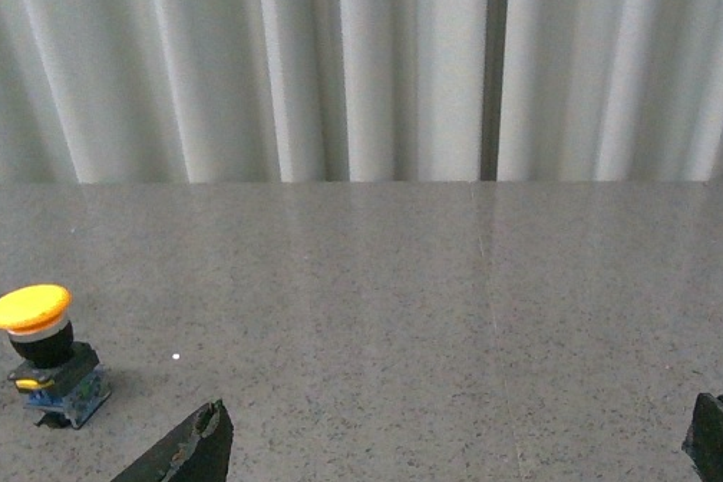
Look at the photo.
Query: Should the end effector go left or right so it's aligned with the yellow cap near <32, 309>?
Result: Left.
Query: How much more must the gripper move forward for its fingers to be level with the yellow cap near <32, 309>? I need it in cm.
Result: 17.9 cm.
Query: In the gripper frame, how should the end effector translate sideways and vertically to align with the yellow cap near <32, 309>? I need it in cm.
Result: 20.3 cm left and 9.1 cm down.
